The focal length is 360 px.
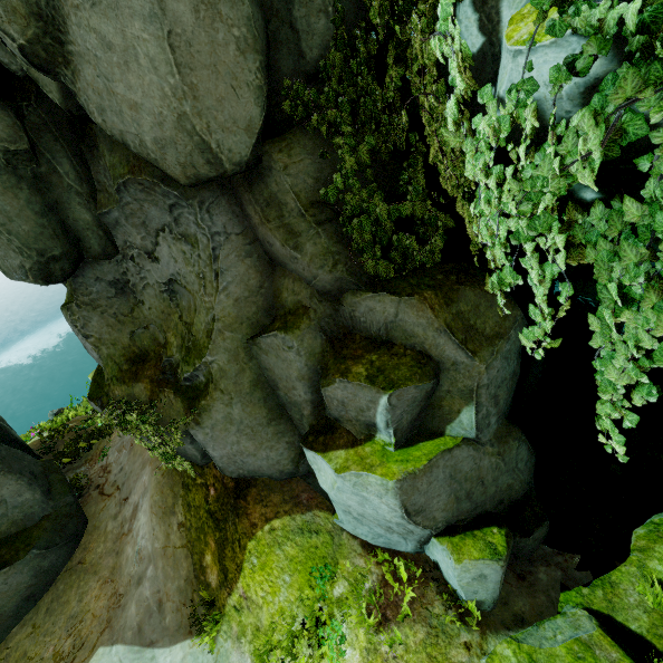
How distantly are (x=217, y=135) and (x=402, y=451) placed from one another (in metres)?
5.18

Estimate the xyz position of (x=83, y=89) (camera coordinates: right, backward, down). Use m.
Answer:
(-3.33, -4.68, -3.24)

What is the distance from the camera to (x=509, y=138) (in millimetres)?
3415

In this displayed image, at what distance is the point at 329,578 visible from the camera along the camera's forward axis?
254 inches

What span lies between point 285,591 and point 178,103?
26.3 ft

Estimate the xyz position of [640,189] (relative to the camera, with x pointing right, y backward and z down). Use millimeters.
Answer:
(2895, -3383, -1339)

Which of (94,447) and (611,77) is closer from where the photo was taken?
(611,77)

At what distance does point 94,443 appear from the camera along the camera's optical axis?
13.0 meters

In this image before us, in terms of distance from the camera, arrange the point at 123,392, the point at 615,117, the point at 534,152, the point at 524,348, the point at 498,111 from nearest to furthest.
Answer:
the point at 615,117, the point at 534,152, the point at 498,111, the point at 123,392, the point at 524,348

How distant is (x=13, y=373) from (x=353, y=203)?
95.4m

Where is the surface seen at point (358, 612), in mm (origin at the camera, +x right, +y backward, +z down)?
(438, -5892, 4561)

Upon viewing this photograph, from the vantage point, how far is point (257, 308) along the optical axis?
6.37 meters

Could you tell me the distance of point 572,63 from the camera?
235cm

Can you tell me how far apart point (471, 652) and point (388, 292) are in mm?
5424

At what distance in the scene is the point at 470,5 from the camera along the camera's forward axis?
362 cm

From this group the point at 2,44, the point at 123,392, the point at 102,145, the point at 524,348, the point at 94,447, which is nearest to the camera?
the point at 2,44

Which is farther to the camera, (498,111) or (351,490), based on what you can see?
(351,490)

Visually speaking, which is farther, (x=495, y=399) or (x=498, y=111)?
(x=495, y=399)

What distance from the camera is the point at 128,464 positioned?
10.8 metres

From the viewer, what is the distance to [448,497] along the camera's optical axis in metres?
5.60

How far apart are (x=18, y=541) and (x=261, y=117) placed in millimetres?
11667

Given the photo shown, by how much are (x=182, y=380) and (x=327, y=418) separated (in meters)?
2.98

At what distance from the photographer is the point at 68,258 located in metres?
6.36
